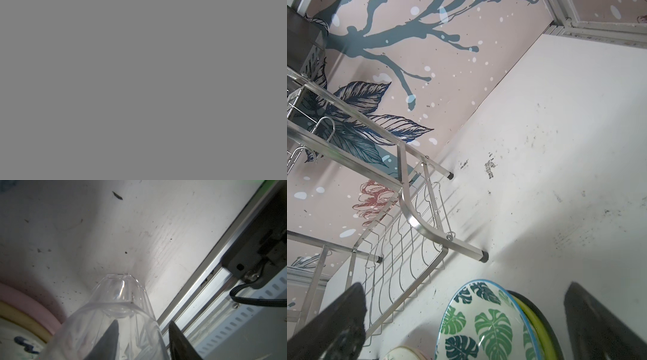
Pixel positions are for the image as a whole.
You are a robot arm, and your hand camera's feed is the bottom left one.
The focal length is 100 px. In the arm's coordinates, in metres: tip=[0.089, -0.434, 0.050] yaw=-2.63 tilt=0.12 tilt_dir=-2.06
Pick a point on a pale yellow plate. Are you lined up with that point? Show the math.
Pale yellow plate: at (23, 316)
Spot straight below the gripper: (139, 297)
Offset right in the image ≈ -0.101 m
Offset up in the image ≈ 0.014 m (measured parallel to the ground, though from here the point appears below the landing spot)
Image right, in the arm's axes = (cos(yaw), sin(yaw)) = (cos(-2.63), sin(-2.63)) = (-0.872, -0.490)
Image up, in the arm's axes = (-sin(yaw), cos(yaw)) = (0.490, -0.872)
Move = offset right × image right + offset up × image up = -0.101 × (-0.872, -0.490) + 0.014 × (0.490, -0.872) = (0.095, 0.037) m
Target = tip + move = (0.089, -0.434) + (0.095, 0.037) = (0.184, -0.397) m
Length of the move = √(0.095² + 0.037²) = 0.102 m
Lined up (within 0.02 m)? 0.102 ≥ 0.02, so no
